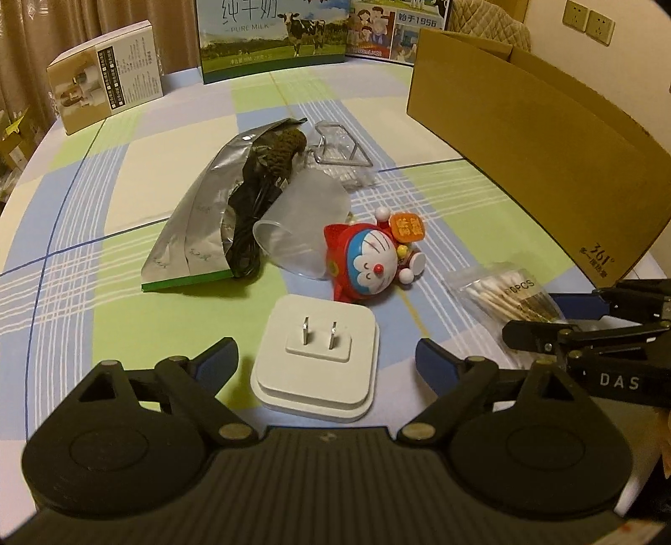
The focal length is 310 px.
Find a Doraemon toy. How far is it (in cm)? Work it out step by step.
Location: (367, 256)
Edge pixels: (365, 223), (387, 287)
Apparent span = √((387 − 365)² + (287 − 223)²) = 68 px
Physical span ≈ 3.9 cm
Distance = focal length × physical span ÷ apparent span = 310 × 3.9 ÷ 68 = 17.8 cm
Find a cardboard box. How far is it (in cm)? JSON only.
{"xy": [583, 169], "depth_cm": 19.1}
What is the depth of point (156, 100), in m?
0.396
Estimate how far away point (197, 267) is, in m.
0.179
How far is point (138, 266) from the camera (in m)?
0.209
